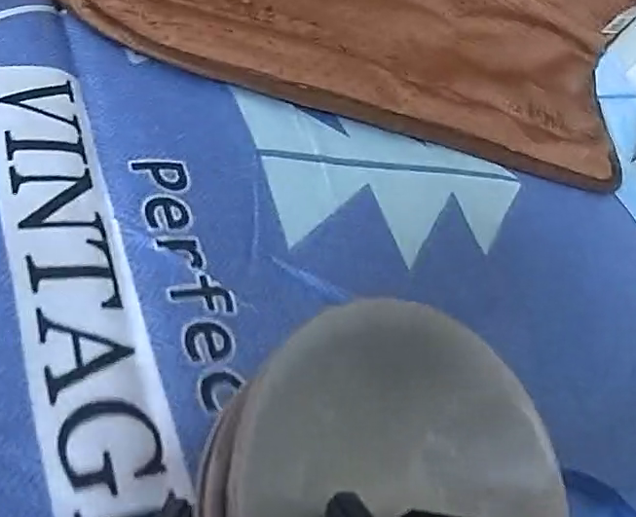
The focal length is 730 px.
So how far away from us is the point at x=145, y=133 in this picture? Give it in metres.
About 0.234 m.
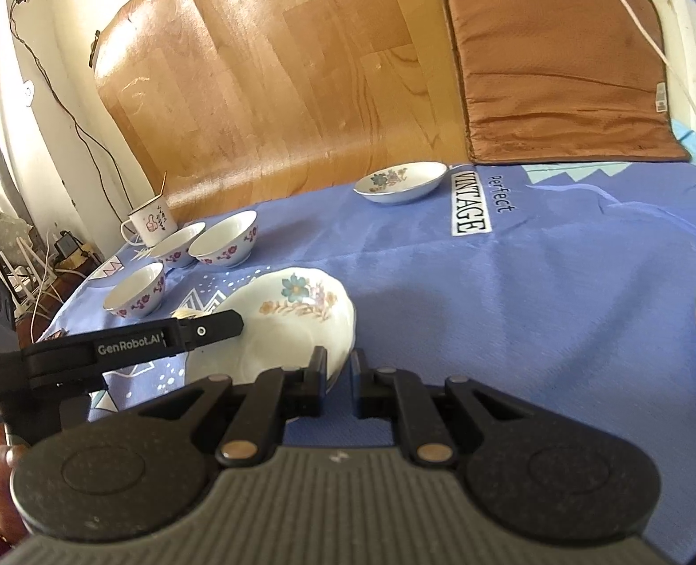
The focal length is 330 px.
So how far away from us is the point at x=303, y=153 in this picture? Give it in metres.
About 0.557 m.
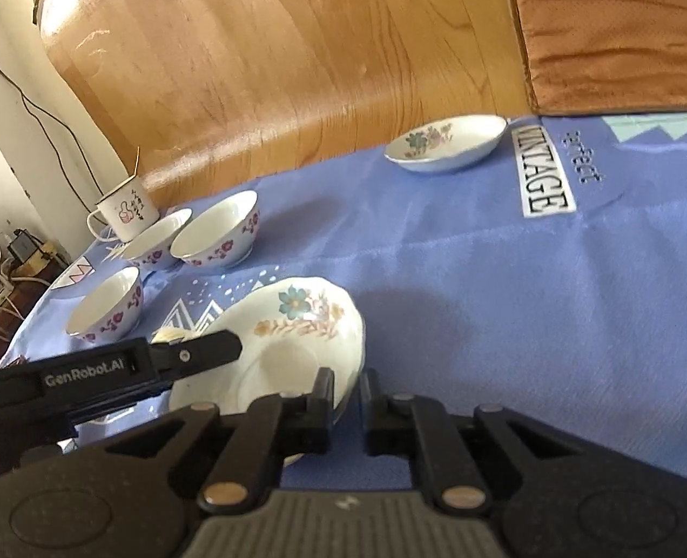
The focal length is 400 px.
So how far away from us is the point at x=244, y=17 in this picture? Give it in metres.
About 0.449 m.
